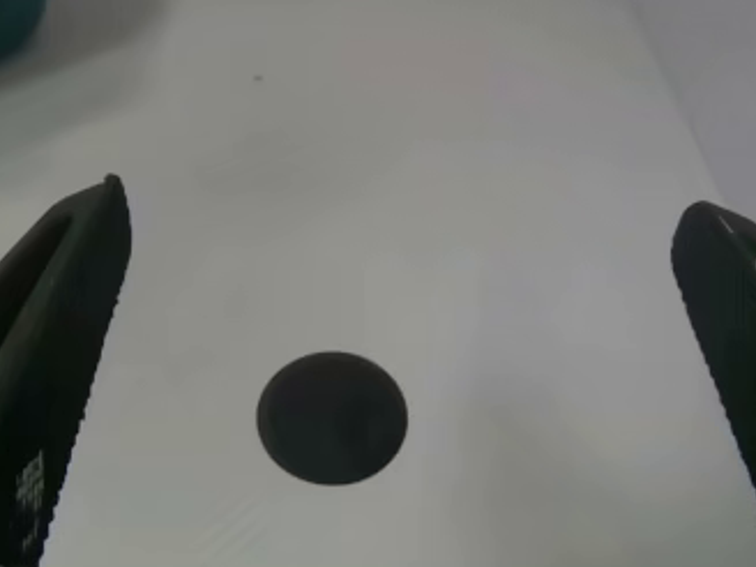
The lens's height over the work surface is 25.4 centimeters.
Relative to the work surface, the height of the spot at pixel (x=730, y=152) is 1.6 centimeters.
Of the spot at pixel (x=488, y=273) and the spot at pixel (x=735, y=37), the spot at pixel (x=735, y=37) is higher.
